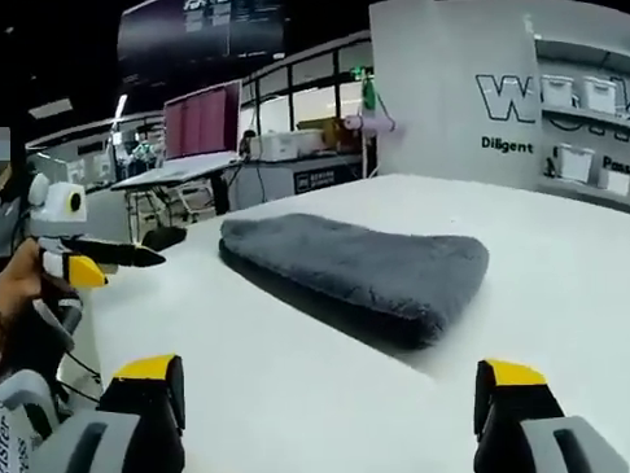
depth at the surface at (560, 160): 4.7 feet
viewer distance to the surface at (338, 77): 11.5 feet
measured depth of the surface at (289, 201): 2.5 feet
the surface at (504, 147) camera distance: 6.6 feet
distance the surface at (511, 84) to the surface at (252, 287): 9.1 feet
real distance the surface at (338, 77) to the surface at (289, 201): 11.6 feet
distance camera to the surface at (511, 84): 5.8 feet
